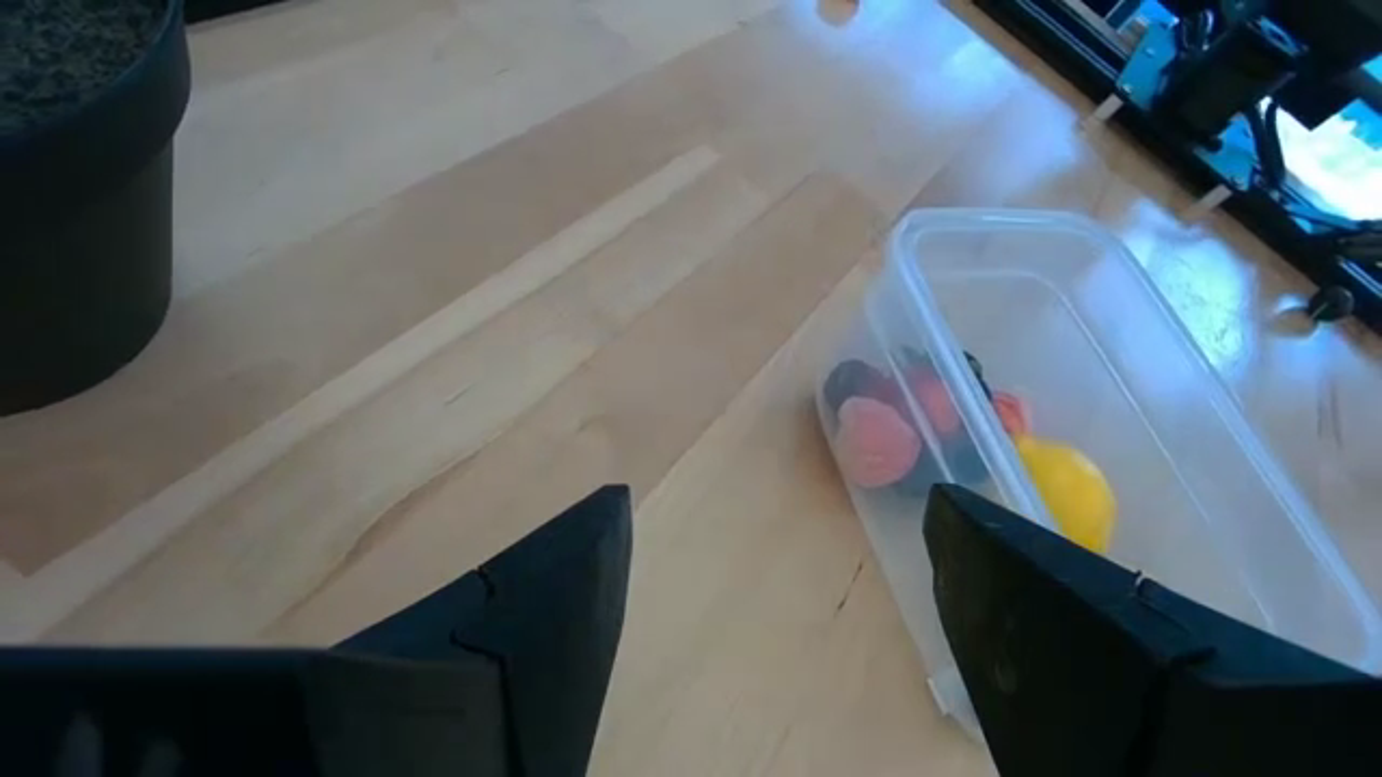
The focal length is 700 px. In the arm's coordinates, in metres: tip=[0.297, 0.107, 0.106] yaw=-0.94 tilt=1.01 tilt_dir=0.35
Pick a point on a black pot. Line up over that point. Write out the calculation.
Black pot: at (89, 160)
Going straight down, the gripper lands at: (561, 679)
Error right in the picture ≈ -0.121 m
Error up in the picture ≈ 0.063 m
Picture right, in the arm's axes = (cos(yaw), sin(yaw)) = (cos(-0.94), sin(-0.94)) = (0.590, -0.808)
Picture up, in the arm's axes = (-sin(yaw), cos(yaw)) = (0.808, 0.590)
Move = error right × picture right + error up × picture up = -0.121 × (0.590, -0.808) + 0.063 × (0.808, 0.590) = (-0.020, 0.135) m
Target = tip + move = (0.297, 0.107) + (-0.020, 0.135) = (0.277, 0.242) m
Length of the move = √((-0.020)² + 0.135²) = 0.136 m
Already lined up (within 0.02 m)? 0.136 ≥ 0.02, so no
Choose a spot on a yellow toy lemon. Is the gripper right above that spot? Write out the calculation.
Yellow toy lemon: at (1067, 478)
Going straight down, the gripper lands at: (561, 679)
Error right in the picture ≈ 0.170 m
Error up in the picture ≈ 0.077 m
Picture right, in the arm's axes = (cos(yaw), sin(yaw)) = (cos(-0.94), sin(-0.94)) = (0.590, -0.808)
Picture up, in the arm's axes = (-sin(yaw), cos(yaw)) = (0.808, 0.590)
Move = error right × picture right + error up × picture up = 0.170 × (0.590, -0.808) + 0.077 × (0.808, 0.590) = (0.163, -0.092) m
Target = tip + move = (0.297, 0.107) + (0.163, -0.092) = (0.460, 0.015) m
Length of the move = √(0.163² + (-0.092)²) = 0.187 m
Lined up (within 0.02 m)? 0.187 ≥ 0.02, so no
